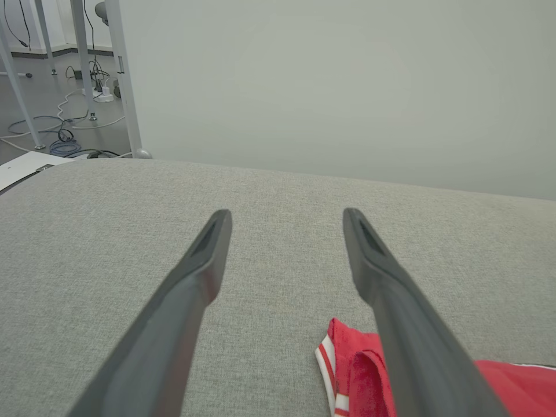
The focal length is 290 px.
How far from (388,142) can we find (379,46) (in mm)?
208

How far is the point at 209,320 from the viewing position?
225mm

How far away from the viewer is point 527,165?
0.658 m

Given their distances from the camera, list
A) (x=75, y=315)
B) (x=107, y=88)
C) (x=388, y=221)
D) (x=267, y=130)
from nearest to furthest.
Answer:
(x=75, y=315)
(x=388, y=221)
(x=267, y=130)
(x=107, y=88)

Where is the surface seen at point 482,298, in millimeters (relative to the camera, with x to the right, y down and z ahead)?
(196, 86, 269)

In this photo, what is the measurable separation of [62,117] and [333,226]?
1.678 metres

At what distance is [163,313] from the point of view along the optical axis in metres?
0.065

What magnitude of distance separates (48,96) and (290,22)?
1.816 meters

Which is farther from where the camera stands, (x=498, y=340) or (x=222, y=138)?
(x=222, y=138)

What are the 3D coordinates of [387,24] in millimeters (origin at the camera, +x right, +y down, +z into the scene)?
(202, -340, 504)

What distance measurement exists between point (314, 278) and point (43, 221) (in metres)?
0.300

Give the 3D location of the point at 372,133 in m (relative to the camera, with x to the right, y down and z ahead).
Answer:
(0.213, -0.171, 0.634)

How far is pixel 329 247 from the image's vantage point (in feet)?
0.990

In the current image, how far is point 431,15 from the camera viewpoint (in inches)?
19.30

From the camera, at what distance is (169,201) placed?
34.2cm

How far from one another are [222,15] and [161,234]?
446 mm

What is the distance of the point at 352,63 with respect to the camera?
54.8cm

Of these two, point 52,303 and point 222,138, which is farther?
point 222,138

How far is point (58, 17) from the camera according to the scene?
2022mm

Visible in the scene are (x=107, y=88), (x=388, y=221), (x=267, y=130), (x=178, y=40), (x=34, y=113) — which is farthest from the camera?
(x=107, y=88)

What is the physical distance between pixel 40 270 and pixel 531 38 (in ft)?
2.710

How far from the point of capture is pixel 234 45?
0.540m

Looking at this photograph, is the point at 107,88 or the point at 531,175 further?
the point at 107,88
